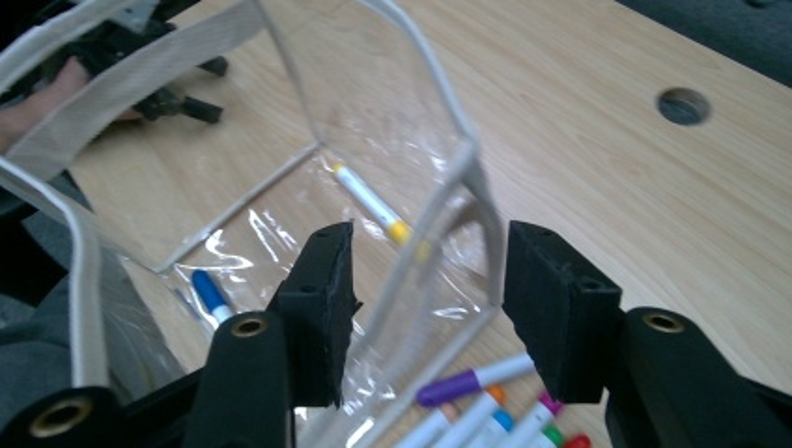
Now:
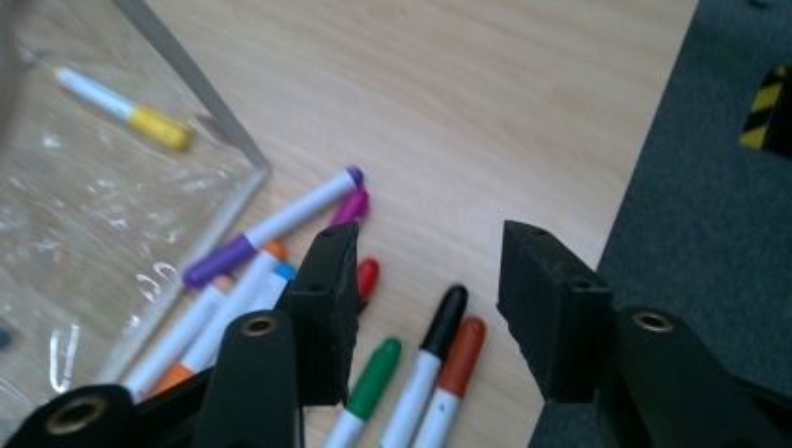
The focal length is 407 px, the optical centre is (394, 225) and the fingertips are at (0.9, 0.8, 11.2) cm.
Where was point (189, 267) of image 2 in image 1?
[422, 385]
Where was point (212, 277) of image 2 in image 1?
[440, 402]
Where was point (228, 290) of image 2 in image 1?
[453, 420]
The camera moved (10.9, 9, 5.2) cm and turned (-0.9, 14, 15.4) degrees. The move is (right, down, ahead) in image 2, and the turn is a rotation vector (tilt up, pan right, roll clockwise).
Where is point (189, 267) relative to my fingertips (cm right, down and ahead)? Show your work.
Same point in image 1: (422, 385)
Lens distortion: small
Without the rotation = (422, 385) rotated by (0.9, -14, -15.4) degrees = (364, 378)
Disparity in x = 364 - 189 = 175 px
Pixels from centre = 364 - 394 = -30 px
Depth = (focal length * move right - pixels from centre * move ahead) / disparity = (407 * 10.9 - (-30) * 5.2) / 175 = (4436.3 - (-156)) / 175 = 4592.3 / 175 = 26.2 cm
Right of the camera = (x - centre x) * depth / focal length = (189 - 394) * 26.2 / 407 = -13.2 cm
Down from the camera = (y - centre y) * depth / focal length = (267 - 225) * 26.2 / 407 = 2.7 cm
Offset = (right, down, depth) - fingertips = (-13.2, 2.7, 26.2) - (0.9, 0.8, 11.2) = (-14.1, 1.9, 15.0) cm
Between the fingers? no
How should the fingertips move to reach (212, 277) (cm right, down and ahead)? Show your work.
Same point in image 1: (440, 402)
Lens distortion: small
Without the rotation = (440, 402) rotated by (0.9, -14, -15.4) degrees = (385, 388)
Disparity in x = 385 - 212 = 173 px
Pixels from centre = 385 - 394 = -9 px
Depth = (focal length * move right - pixels from centre * move ahead) / disparity = (407 * 10.9 - (-9) * 5.2) / 173 = (4436.3 - (-46.8)) / 173 = 4483.1 / 173 = 25.9 cm
Right of the camera = (x - centre x) * depth / focal length = (212 - 394) * 25.9 / 407 = -11.6 cm
Down from the camera = (y - centre y) * depth / focal length = (277 - 225) * 25.9 / 407 = 3.3 cm
Offset = (right, down, depth) - fingertips = (-11.6, 3.3, 25.9) - (0.9, 0.8, 11.2) = (-12.5, 2.5, 14.7) cm
Between the fingers? no
